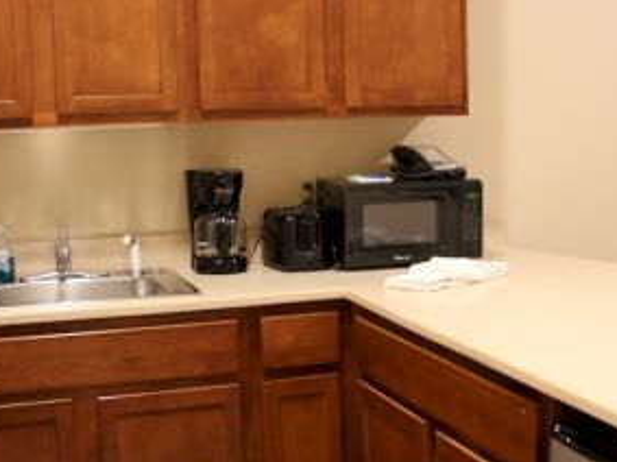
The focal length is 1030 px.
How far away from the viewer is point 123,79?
2.79 metres

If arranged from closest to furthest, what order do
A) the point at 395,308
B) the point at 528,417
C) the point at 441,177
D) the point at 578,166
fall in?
the point at 528,417 < the point at 395,308 < the point at 441,177 < the point at 578,166

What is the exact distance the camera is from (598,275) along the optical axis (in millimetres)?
2751

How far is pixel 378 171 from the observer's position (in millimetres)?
3349

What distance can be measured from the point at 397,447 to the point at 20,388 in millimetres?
928

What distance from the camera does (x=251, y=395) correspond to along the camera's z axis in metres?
2.70

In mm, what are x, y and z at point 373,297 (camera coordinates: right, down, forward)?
(165, 167, 2566)

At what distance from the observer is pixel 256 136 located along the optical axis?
3238 millimetres

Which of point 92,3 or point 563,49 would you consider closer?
point 92,3

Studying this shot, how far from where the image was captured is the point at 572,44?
350 centimetres

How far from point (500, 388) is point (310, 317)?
872mm

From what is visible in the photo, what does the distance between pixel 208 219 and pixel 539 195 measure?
3.95 ft

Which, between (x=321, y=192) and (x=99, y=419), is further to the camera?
(x=321, y=192)

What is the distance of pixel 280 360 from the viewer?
8.83 feet

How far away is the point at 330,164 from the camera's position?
332 centimetres

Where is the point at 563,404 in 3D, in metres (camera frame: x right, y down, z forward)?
(0.43, 0.30, 1.72)

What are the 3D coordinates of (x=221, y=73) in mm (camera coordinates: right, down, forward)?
(-238, -435, 2852)

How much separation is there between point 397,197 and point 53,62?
1013 millimetres

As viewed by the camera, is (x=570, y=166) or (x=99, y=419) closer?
(x=99, y=419)

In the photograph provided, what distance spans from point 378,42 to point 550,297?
96 cm

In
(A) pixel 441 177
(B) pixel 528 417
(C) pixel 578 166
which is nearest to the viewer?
(B) pixel 528 417

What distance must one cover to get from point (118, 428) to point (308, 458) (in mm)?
507

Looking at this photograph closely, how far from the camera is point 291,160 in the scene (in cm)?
328
